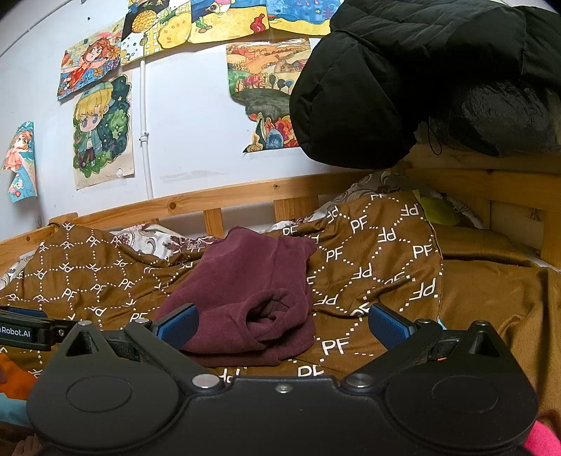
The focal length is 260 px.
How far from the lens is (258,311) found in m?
0.278

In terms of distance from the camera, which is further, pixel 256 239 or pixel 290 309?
pixel 256 239

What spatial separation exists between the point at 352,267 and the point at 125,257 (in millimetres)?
525

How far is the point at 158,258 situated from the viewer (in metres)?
0.557

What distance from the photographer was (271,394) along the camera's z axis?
0.051m

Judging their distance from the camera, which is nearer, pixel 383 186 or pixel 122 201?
pixel 383 186

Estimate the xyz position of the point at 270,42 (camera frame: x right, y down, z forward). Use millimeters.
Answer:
(-45, -614, 648)

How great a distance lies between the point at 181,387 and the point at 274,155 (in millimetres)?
737

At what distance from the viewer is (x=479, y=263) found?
281 mm

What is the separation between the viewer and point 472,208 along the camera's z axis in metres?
0.416

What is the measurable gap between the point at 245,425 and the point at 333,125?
17.81 inches

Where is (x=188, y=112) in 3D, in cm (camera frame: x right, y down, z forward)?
(-29.0, -38.3, 68.5)

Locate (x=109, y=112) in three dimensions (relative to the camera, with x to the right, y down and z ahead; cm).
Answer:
(-58.5, -42.5, 65.0)

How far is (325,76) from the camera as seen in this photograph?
0.389 meters

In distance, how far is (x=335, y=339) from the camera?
0.951 feet

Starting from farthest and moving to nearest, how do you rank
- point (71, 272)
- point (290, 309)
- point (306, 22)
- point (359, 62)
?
point (306, 22)
point (71, 272)
point (359, 62)
point (290, 309)

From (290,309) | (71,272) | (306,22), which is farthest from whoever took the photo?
(306,22)

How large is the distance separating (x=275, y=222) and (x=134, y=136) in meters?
0.529

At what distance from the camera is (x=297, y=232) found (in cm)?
51.1

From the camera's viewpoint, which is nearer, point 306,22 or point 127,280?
point 127,280

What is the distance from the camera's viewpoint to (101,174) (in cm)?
69.3

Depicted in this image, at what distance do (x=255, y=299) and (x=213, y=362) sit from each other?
0.096 m

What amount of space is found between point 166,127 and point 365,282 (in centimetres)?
70.6
